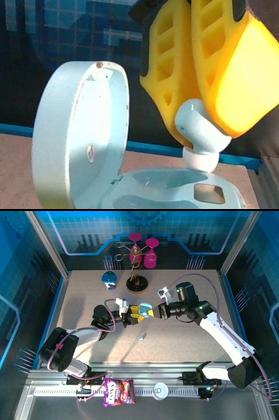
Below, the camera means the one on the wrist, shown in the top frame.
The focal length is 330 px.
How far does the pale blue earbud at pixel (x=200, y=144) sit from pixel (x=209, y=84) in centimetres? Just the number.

2.1

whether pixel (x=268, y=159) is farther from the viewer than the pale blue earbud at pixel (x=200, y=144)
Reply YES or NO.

YES

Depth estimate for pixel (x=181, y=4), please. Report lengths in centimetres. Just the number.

14.0

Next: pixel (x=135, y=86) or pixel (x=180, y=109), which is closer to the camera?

pixel (x=180, y=109)

